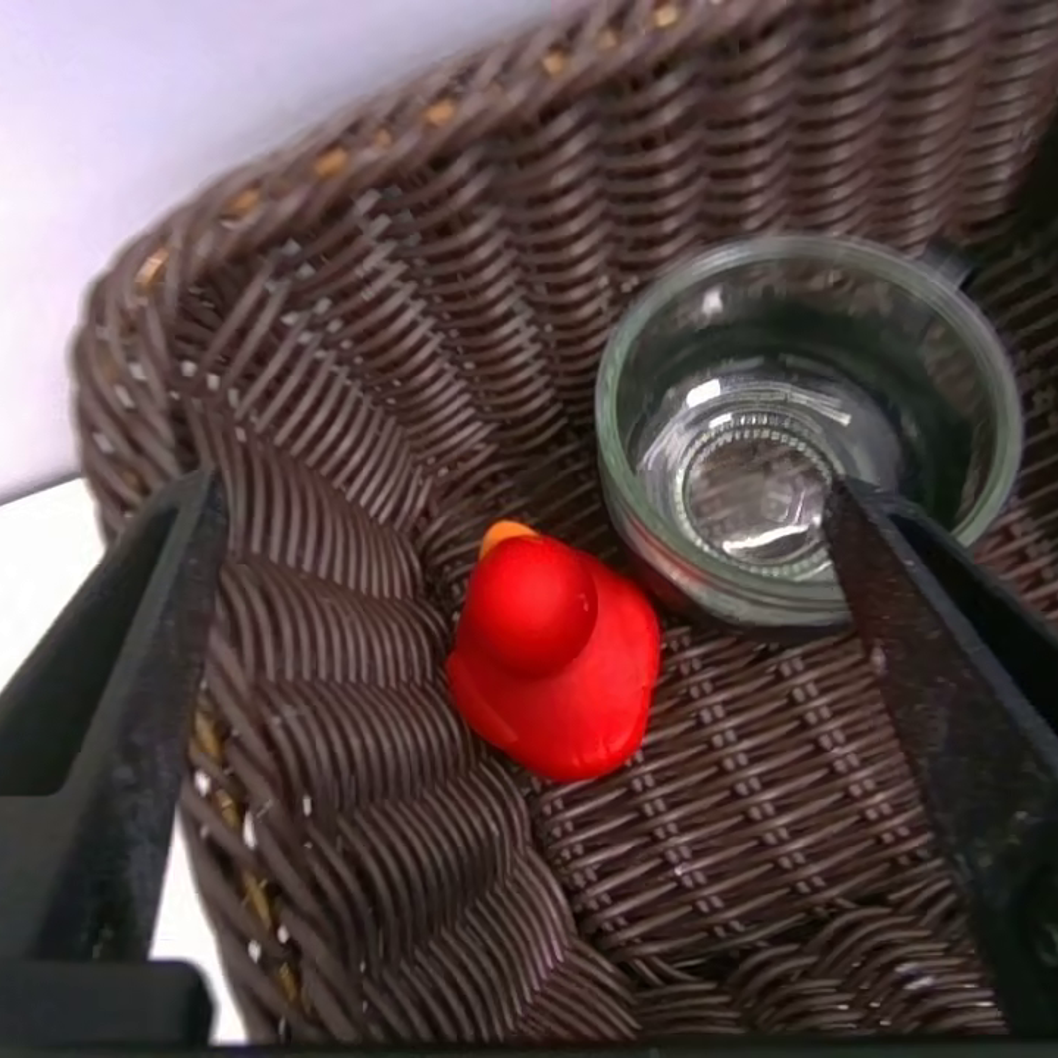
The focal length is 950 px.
Q: Would a gripper nudging the dark basket at x=343, y=335 straight to the image's vertical midline push it right or left?
[A] right
[B] left
A: [A] right
Q: Is the dark basket at x=343, y=335 closest to the right or left edge of the photo?
[A] right
[B] left
A: [B] left
